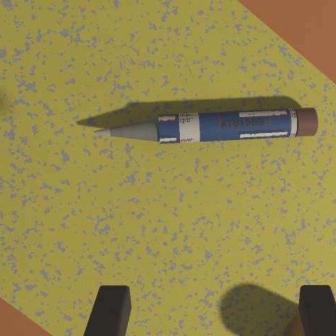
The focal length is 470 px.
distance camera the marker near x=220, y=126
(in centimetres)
28.0 centimetres

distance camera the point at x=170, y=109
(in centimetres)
29.8 centimetres

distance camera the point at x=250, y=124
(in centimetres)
28.0 centimetres

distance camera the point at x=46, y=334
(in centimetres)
30.6 centimetres

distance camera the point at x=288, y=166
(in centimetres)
29.9 centimetres

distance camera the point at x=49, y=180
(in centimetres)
30.0 centimetres

